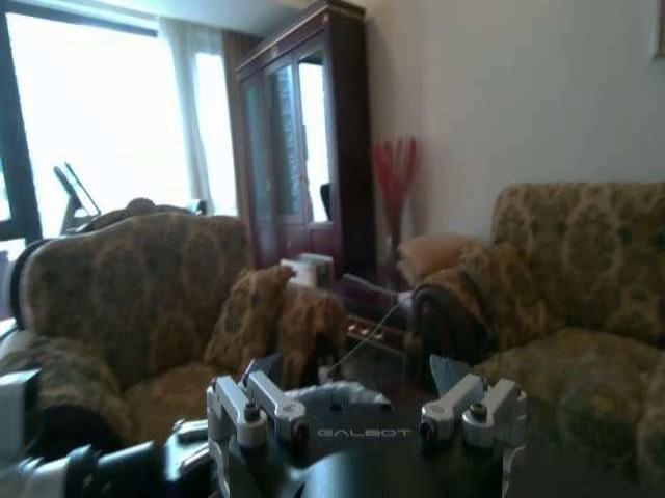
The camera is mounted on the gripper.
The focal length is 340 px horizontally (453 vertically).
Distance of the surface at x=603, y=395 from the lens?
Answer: I'd say 112.1 centimetres.
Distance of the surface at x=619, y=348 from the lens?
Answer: I'd say 137.8 centimetres.
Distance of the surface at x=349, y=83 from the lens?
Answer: I'd say 273.1 centimetres.
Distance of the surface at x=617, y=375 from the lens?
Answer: I'd say 120.7 centimetres.
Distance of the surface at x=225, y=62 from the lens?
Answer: I'd say 382.6 centimetres.
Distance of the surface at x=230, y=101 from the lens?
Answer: I'd say 384.9 centimetres.
